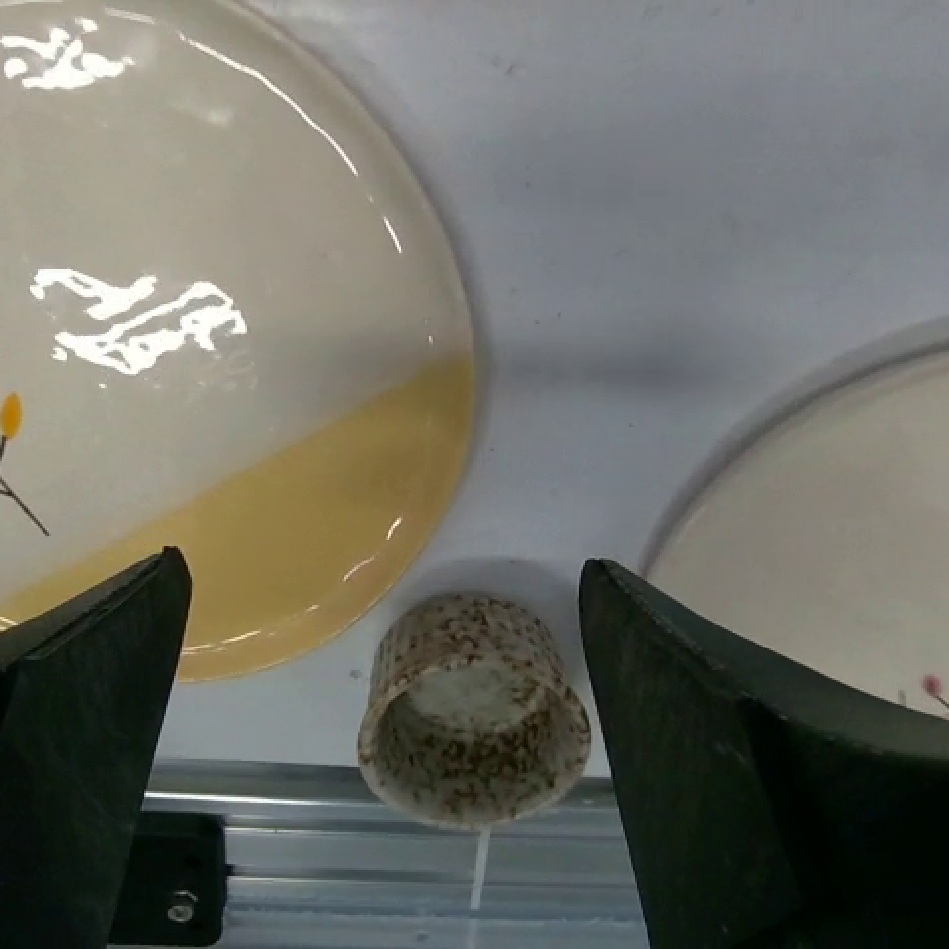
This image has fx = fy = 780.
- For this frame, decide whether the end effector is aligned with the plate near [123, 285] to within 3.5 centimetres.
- No.
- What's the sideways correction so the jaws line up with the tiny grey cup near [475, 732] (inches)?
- Right: 1.1 inches.
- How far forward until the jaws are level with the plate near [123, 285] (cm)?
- About 9.2 centimetres.
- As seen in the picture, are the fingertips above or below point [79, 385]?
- Below.
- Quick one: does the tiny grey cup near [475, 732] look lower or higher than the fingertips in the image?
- Lower.
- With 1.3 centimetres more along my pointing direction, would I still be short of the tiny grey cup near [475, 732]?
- Yes.
